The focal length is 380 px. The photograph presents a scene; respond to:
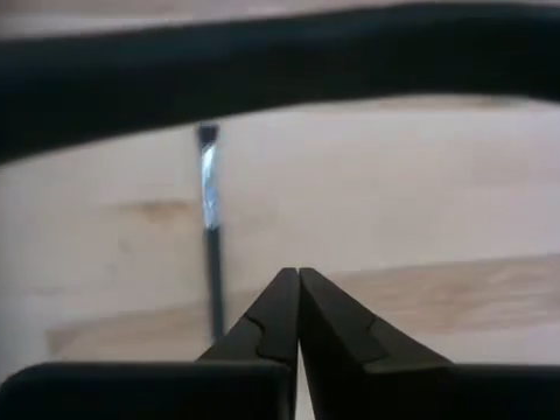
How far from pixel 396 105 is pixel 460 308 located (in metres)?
0.126

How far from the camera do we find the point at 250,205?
199mm

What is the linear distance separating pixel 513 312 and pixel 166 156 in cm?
22.4

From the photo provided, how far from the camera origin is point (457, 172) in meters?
0.215

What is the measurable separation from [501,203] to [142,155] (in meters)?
0.201

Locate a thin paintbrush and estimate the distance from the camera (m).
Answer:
[209,222], 0.197 m

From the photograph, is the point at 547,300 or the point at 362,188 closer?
the point at 362,188

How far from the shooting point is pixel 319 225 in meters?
0.206

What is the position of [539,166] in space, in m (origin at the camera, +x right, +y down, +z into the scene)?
(0.151, -0.025, 0.222)

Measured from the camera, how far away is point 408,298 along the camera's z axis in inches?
8.69

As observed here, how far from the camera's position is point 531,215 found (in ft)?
0.740

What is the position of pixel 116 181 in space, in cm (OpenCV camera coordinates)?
(-8.2, -1.4, 18.7)

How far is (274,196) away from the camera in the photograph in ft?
0.658

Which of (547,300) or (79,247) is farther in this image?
(547,300)

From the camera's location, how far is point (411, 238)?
21.6cm

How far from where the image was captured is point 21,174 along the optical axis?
0.589 ft

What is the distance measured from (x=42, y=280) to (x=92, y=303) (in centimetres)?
2.7

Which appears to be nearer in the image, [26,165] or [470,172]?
[26,165]
